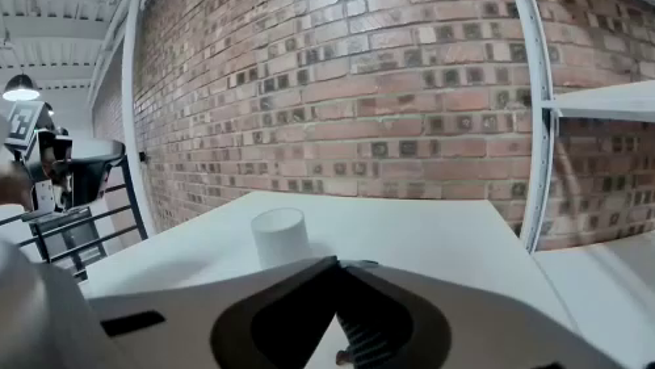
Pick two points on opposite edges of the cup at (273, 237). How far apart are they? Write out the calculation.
Actual size ≈ 7.7 cm
Opposite edges: (254, 242), (306, 230)
Size in pixels = √((306 − 254)² + (242 − 230)²) = 53 px
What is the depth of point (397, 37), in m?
0.48
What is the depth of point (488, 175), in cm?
45.5
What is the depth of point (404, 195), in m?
0.56
